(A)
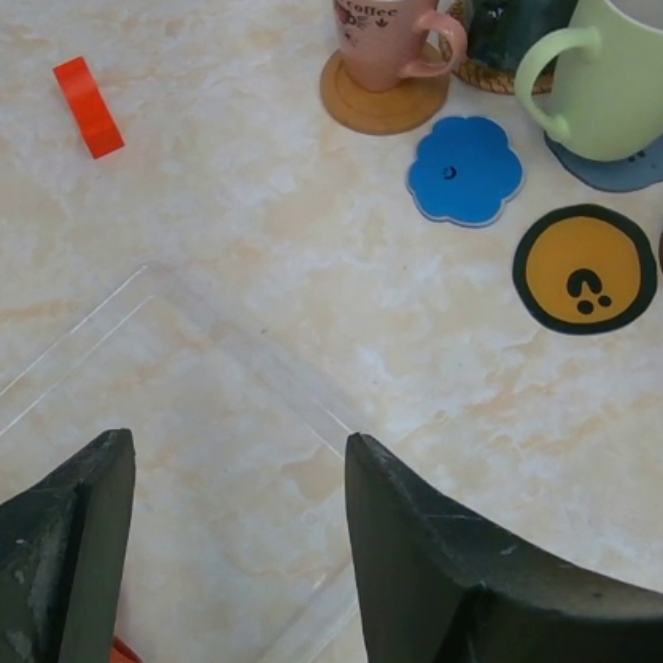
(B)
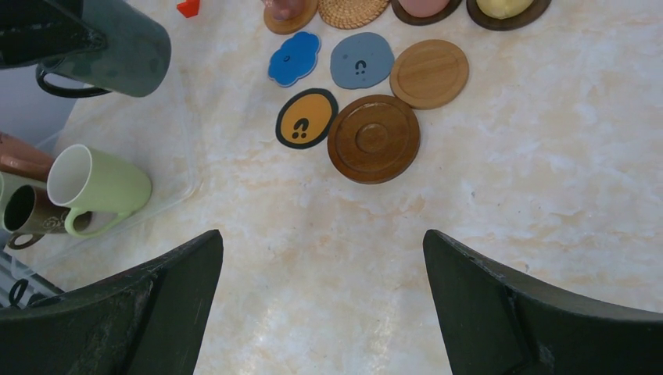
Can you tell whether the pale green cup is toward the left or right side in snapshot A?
right
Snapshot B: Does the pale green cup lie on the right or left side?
left
